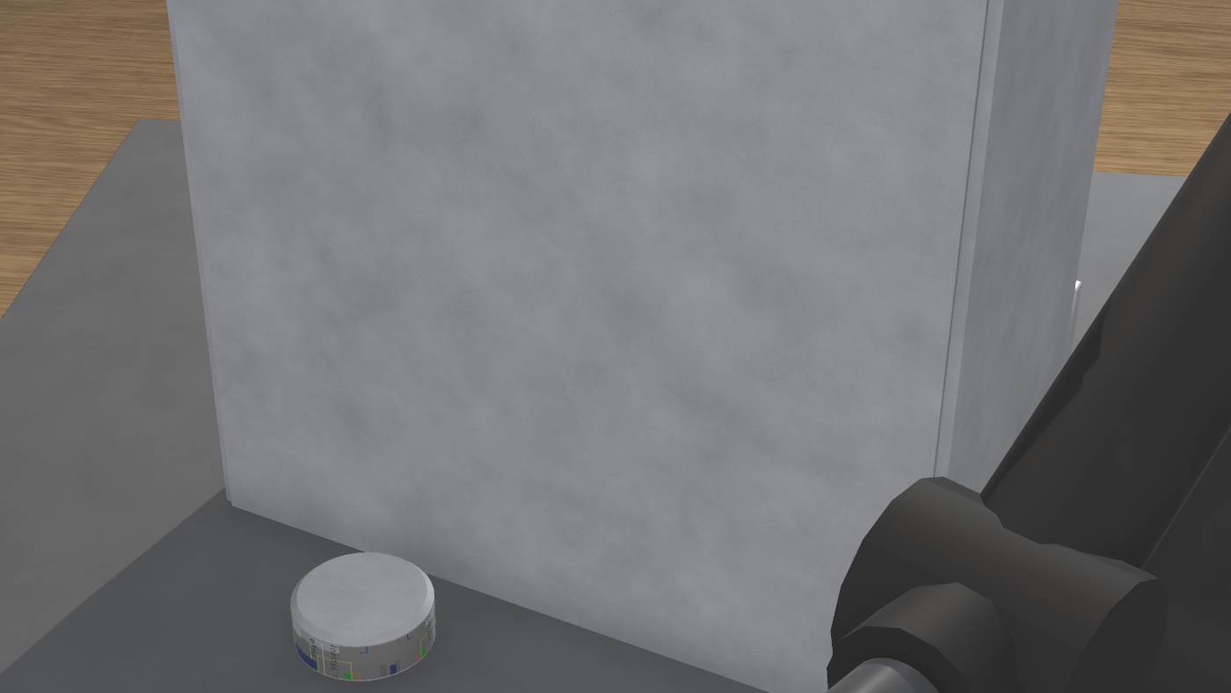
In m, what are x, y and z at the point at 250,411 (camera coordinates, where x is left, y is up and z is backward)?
(0.230, -0.041, -1.271)

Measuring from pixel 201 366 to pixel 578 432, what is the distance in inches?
16.64

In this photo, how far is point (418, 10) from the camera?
3.462 ft

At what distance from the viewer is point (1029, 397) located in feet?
3.89

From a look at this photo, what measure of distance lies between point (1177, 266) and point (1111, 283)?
0.77 metres

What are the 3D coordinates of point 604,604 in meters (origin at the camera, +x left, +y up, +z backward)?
(0.007, -0.154, -1.206)

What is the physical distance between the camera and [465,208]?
1106 mm

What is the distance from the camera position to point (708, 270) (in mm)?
1049

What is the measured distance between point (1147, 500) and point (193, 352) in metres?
0.86

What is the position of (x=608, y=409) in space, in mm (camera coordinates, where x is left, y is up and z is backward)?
(4, -35, -1129)

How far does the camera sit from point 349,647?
45.81 inches

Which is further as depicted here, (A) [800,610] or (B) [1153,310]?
(A) [800,610]

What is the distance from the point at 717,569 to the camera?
45.26 inches

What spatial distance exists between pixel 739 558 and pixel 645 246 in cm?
19.5

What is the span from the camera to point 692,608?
1.17 metres

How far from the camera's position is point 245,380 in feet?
4.13

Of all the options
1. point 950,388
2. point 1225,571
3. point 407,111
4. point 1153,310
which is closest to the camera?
point 1153,310

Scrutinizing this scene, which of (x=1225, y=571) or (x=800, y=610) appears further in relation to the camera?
(x=800, y=610)

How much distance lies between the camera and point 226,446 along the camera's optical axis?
1298 mm

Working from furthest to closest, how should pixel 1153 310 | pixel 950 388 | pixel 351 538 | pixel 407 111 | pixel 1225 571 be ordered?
pixel 351 538 → pixel 407 111 → pixel 950 388 → pixel 1225 571 → pixel 1153 310

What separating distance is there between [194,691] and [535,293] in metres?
0.31

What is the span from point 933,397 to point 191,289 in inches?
28.52

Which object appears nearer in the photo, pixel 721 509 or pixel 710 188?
pixel 710 188
